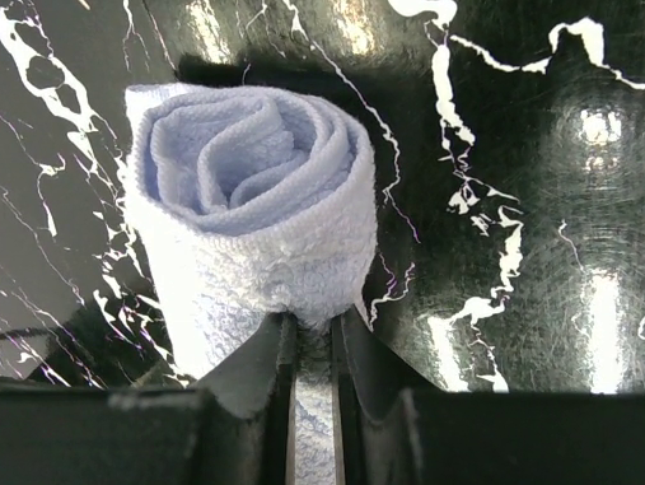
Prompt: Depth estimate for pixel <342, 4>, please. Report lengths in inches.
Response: 4.6 in

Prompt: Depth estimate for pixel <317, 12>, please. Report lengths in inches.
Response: 4.8 in

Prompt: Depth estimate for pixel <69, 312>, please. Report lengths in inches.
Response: 10.3 in

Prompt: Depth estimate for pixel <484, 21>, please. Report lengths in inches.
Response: 4.3 in

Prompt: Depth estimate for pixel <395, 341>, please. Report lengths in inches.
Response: 7.2 in

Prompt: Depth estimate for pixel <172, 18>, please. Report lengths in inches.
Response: 5.3 in

